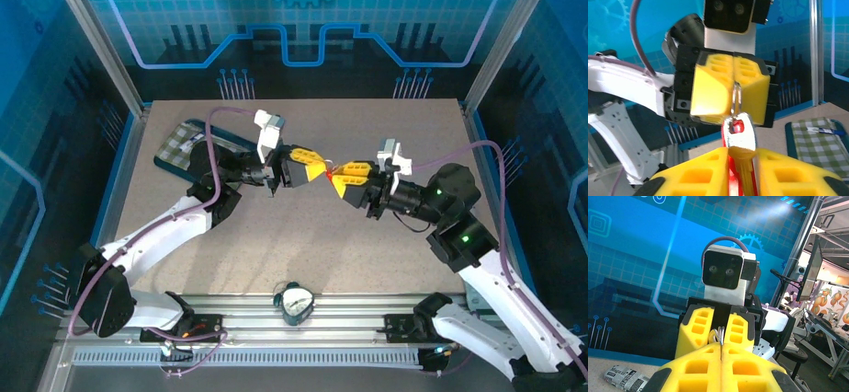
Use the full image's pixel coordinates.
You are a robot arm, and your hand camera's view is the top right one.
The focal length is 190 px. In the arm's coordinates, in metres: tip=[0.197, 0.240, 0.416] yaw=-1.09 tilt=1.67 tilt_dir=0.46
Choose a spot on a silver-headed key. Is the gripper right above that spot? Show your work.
Silver-headed key: pixel (741, 131)
Going straight down, the gripper lands at: (742, 157)
Error right in the image ≈ 0.002 m
Error up in the image ≈ 0.001 m
Image right, in the arm's axes = (cos(yaw), sin(yaw)) = (cos(-1.09), sin(-1.09)) = (0.462, -0.887)
Image up, in the arm's axes = (-sin(yaw), cos(yaw)) = (0.887, 0.462)
Move = error right × image right + error up × image up = 0.002 × (0.462, -0.887) + 0.001 × (0.887, 0.462) = (0.002, -0.001) m
Target = tip + move = (0.197, 0.240) + (0.002, -0.001) = (0.199, 0.239) m
Length of the move = √(0.002² + (-0.001)²) = 0.002 m
Lined up (within 0.02 m)? 0.002 < 0.02, so yes
